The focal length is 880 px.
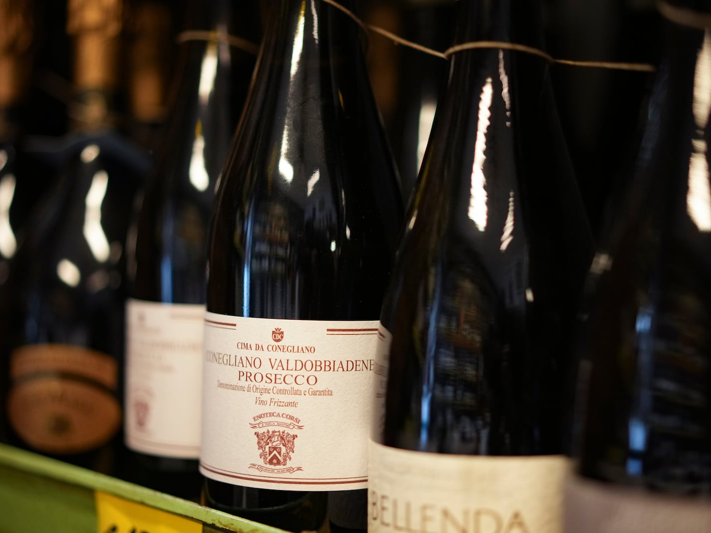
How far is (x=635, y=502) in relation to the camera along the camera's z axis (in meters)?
0.37

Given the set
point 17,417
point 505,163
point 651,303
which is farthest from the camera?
point 17,417

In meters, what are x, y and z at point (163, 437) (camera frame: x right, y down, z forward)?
(-0.15, 0.13, 0.67)

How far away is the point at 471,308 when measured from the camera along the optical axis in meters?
0.46

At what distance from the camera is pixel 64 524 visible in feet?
1.89

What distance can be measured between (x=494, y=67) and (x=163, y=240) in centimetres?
36

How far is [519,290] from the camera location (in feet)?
1.53

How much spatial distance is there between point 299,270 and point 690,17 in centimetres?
26

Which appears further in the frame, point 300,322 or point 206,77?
point 206,77

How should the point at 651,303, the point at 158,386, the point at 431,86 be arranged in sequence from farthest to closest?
1. the point at 431,86
2. the point at 158,386
3. the point at 651,303

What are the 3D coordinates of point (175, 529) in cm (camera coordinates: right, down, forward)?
(-10, 15, 50)

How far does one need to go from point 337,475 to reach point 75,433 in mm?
348

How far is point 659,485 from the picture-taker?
37 cm

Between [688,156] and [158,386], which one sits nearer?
[688,156]

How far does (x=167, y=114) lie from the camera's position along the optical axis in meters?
0.83

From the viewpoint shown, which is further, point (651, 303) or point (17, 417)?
point (17, 417)

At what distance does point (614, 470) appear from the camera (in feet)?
1.28

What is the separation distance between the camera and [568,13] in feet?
2.99

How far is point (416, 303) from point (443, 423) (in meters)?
0.07

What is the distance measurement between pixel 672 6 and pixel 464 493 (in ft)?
0.82

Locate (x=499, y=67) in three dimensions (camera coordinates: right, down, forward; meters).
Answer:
(0.08, -0.11, 0.50)

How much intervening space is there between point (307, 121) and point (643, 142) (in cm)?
23

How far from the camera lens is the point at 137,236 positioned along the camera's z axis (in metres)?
0.79
